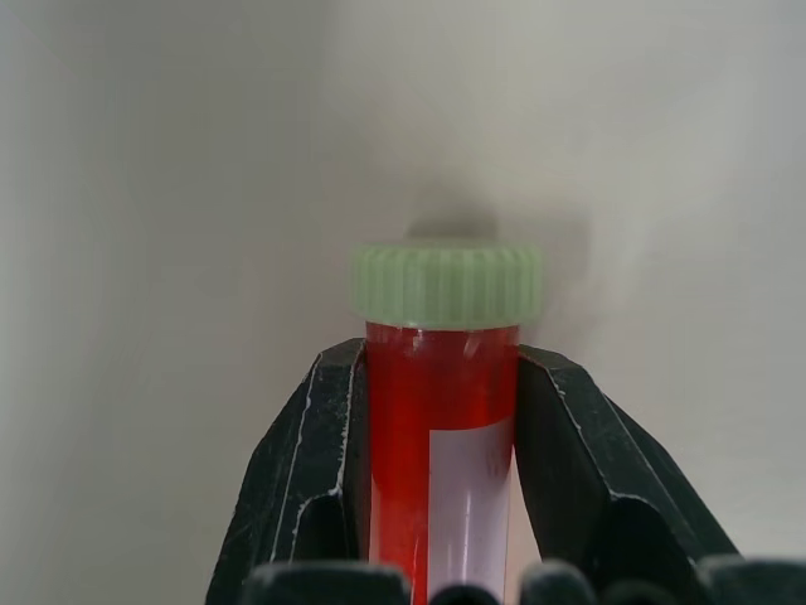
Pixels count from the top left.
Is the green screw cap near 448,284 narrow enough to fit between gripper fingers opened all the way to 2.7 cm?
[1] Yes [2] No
[1] Yes
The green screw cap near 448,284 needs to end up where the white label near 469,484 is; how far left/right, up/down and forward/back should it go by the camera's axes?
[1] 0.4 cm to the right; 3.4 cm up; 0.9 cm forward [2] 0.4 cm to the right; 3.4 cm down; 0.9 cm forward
[2] 0.4 cm to the right; 3.4 cm down; 0.9 cm forward
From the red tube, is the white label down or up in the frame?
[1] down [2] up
[1] down
